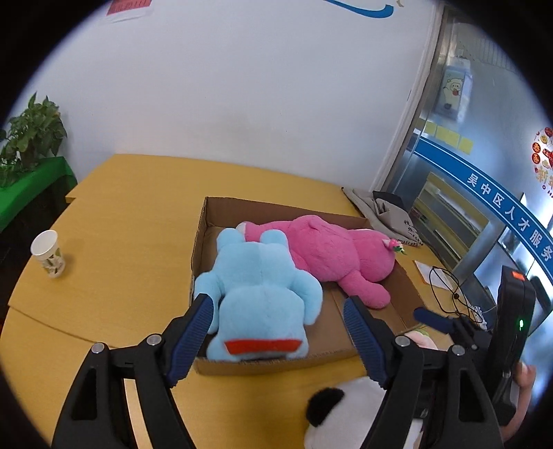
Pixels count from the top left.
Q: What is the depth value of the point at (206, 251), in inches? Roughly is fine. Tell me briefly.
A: Depth: 16 inches.
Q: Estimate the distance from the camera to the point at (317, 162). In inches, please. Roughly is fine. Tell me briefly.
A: Approximately 37 inches.
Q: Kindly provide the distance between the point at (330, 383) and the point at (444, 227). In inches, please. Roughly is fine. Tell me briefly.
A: 34 inches or so.
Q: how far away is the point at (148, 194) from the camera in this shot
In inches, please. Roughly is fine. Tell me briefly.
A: Looks like 20 inches.
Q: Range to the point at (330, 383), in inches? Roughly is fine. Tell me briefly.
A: Around 11 inches.
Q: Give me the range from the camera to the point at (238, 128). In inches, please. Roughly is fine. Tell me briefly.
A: Roughly 30 inches.
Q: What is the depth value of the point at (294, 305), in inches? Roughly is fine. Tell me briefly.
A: The camera is 10 inches from the point at (294, 305).
